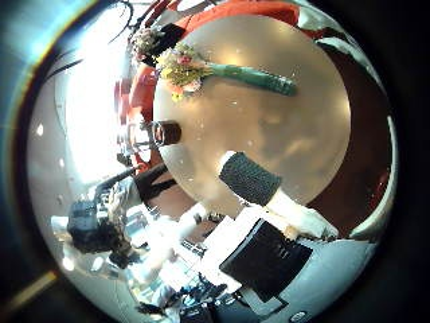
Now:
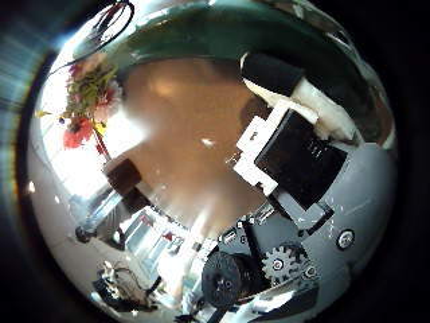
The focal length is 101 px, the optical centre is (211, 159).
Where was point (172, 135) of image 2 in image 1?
[222, 102]
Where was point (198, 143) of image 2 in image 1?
[232, 104]
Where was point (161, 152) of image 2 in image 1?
[212, 111]
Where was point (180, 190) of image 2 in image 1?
[213, 135]
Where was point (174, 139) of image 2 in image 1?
[222, 103]
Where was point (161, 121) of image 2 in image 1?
[219, 97]
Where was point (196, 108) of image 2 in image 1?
[234, 93]
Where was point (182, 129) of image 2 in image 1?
[227, 100]
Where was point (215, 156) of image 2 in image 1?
[237, 108]
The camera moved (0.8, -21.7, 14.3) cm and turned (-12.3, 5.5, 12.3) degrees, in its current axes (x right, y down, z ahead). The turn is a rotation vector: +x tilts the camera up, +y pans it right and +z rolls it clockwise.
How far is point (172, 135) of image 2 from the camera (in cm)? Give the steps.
Same point in image 1: (222, 102)
Lens distortion: too large to triangulate
Estimated depth ≈ 11.4 cm
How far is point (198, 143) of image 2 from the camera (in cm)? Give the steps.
Same point in image 1: (232, 104)
Lens distortion: too large to triangulate
Estimated depth ≈ 10.5 cm
